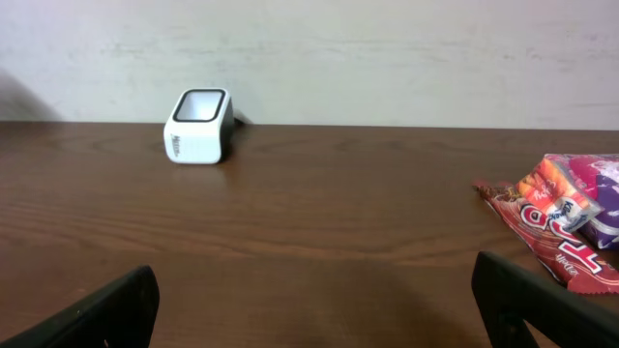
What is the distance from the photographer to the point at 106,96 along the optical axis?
0.62 m

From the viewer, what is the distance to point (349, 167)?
47.8cm

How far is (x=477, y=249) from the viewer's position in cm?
33.0

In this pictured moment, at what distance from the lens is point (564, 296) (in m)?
0.07

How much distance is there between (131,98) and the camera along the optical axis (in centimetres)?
61.3

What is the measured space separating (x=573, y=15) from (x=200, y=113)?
0.58 metres

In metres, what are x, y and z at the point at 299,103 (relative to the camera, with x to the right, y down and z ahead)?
(-0.014, -0.128, 0.583)

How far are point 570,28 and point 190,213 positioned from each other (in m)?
0.62

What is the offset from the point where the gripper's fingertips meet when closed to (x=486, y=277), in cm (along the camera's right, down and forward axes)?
(4.9, -0.6, -1.0)

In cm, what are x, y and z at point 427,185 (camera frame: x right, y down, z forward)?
(16.7, 1.7, 43.4)

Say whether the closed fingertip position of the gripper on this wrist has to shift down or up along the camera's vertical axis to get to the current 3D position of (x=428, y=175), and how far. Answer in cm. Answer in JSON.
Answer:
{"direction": "up", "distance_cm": 3.1}

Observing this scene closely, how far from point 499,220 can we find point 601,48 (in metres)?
0.36

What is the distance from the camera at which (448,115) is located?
0.57 m

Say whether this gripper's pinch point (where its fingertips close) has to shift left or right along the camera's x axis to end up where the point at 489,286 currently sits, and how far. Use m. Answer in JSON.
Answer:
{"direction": "right", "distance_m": 0.049}

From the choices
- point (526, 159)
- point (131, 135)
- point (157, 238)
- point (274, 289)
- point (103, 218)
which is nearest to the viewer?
point (274, 289)

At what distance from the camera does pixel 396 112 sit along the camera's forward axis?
57.4cm

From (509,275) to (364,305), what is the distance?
8.59 inches

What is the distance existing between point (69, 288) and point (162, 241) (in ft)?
0.30

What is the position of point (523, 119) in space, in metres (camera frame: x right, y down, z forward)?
(0.390, -0.096, 0.559)

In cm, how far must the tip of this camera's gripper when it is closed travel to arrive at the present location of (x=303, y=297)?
20.5

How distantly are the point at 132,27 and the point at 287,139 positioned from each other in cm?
33.3

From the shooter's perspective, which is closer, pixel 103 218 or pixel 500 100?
pixel 103 218

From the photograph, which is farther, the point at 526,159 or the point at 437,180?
the point at 526,159

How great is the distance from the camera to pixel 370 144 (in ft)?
1.78

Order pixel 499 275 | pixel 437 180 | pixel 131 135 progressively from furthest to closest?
pixel 131 135 > pixel 437 180 > pixel 499 275

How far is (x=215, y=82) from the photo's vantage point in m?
0.58

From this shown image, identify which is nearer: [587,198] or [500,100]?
[587,198]
